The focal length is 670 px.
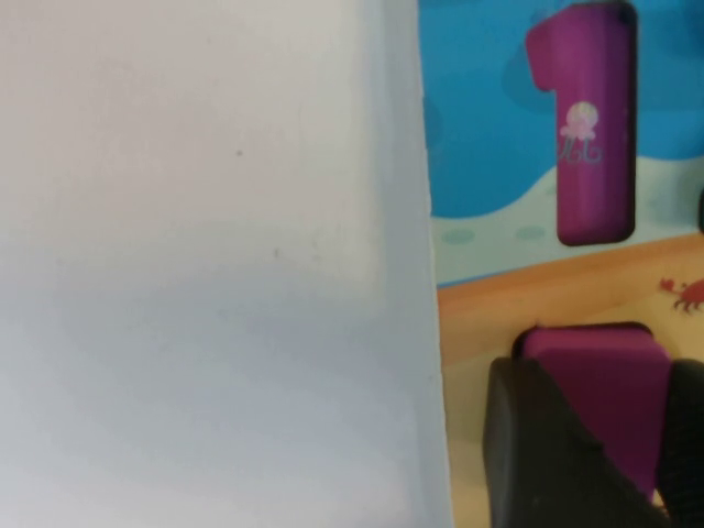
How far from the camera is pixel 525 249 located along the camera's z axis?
4.38 inches

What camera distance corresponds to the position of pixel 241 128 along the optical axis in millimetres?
115

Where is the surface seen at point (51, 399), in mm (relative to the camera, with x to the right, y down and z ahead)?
(-58, 25, 129)

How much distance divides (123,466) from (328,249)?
0.195 ft

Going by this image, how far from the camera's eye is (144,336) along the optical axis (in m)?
0.125

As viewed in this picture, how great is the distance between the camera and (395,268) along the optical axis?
4.70 inches

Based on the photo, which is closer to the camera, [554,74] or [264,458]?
[554,74]

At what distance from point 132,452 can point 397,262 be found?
6.4 centimetres

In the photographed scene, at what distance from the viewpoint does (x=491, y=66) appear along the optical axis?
0.343 feet

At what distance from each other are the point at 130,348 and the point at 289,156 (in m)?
0.047

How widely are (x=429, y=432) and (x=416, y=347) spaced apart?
0.017 m

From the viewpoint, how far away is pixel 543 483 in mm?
73

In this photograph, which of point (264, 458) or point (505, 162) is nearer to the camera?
point (505, 162)

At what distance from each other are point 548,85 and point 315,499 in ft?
0.286

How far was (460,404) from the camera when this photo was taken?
119mm

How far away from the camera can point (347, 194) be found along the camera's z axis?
0.117m

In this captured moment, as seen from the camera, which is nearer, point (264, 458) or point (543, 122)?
point (543, 122)

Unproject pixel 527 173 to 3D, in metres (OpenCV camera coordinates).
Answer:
(0.028, -0.016, 0.108)

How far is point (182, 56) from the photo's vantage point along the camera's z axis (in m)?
0.112

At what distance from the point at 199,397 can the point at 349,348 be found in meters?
0.030

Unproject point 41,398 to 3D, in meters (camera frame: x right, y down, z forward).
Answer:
(-0.060, 0.024, 0.129)
